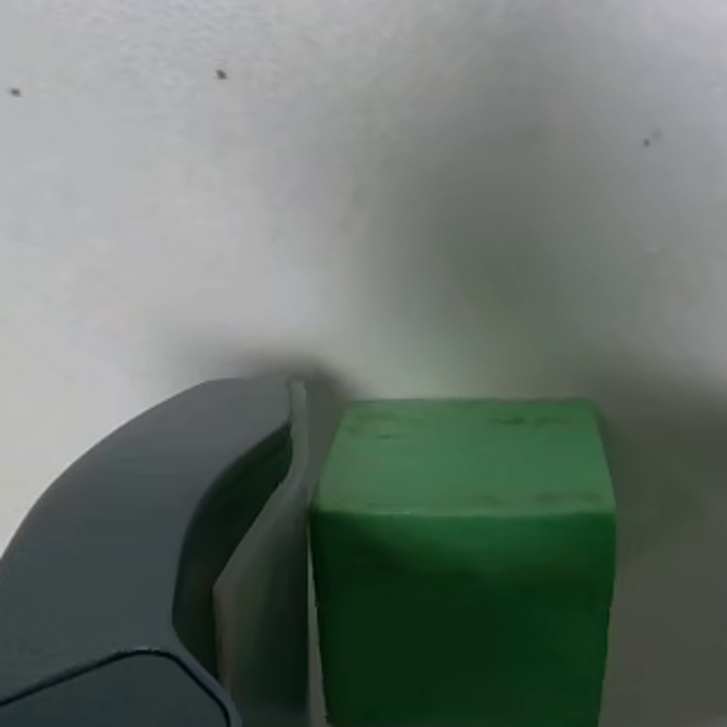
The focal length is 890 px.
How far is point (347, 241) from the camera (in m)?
0.135
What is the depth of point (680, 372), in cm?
13.4
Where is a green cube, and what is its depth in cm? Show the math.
Location: (463, 562)
Edges: (313, 569), (614, 569)
Apparent size = 614 − 313 = 301 px
Real size ≈ 3.8 cm
Depth = focal length × real size ÷ apparent size = 890 × 3.8 ÷ 301 = 11.2 cm
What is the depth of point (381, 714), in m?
0.123
